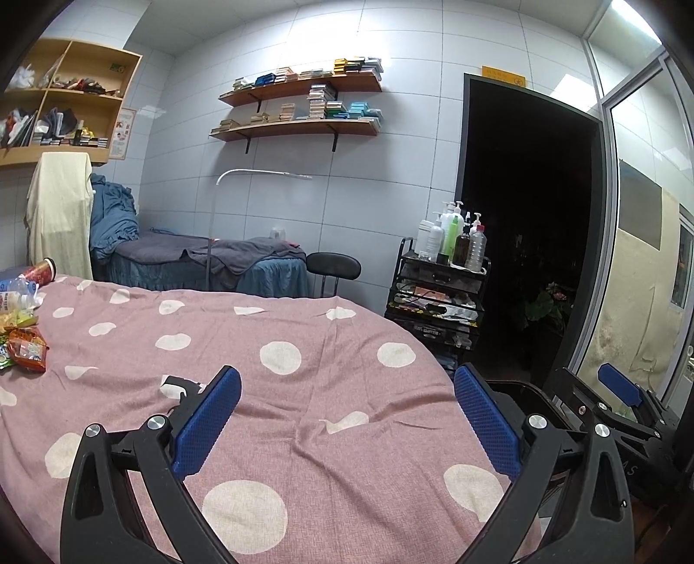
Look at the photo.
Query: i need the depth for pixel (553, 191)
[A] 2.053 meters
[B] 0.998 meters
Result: [A] 2.053 meters
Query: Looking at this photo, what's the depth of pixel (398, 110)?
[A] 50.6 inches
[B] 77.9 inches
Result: [A] 50.6 inches
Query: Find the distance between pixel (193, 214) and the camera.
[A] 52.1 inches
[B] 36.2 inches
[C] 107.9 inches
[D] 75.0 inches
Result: [D] 75.0 inches
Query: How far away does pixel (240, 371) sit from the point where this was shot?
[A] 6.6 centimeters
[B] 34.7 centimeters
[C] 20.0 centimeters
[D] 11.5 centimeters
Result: [B] 34.7 centimeters
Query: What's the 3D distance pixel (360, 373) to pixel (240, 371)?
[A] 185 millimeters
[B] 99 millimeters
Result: [A] 185 millimeters
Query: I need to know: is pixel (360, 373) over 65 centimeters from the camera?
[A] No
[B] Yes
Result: [A] No
